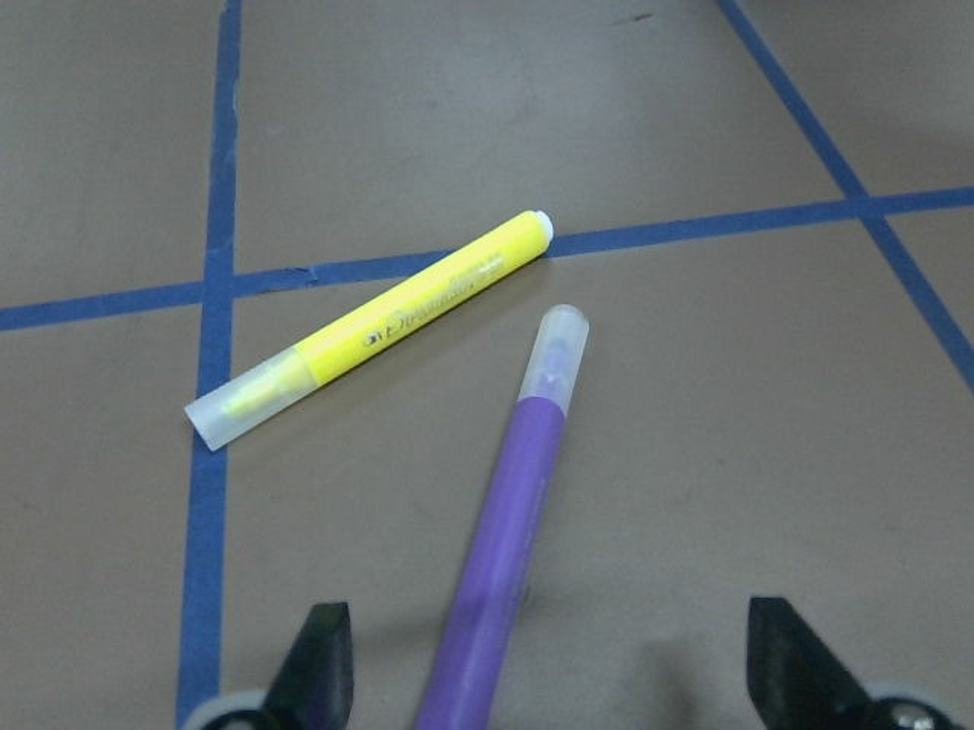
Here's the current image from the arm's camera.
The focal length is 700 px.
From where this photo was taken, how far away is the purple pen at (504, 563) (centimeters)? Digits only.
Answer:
17.9
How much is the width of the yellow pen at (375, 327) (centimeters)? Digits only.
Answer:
1.5
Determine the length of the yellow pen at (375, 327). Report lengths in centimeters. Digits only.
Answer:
12.9
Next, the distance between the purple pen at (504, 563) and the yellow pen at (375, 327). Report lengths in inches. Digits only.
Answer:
3.2
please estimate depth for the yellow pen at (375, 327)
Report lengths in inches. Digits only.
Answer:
8.5
